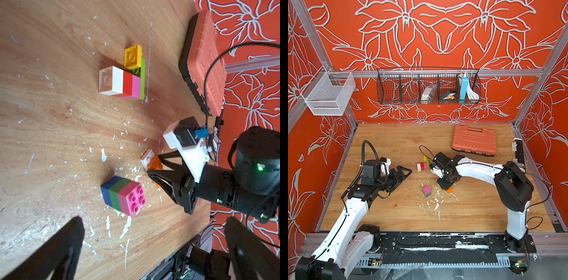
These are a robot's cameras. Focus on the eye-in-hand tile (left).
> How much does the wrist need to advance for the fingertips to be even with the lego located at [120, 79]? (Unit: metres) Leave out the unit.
0.173
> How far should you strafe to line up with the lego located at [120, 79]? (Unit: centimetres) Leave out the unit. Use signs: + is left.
+4.7
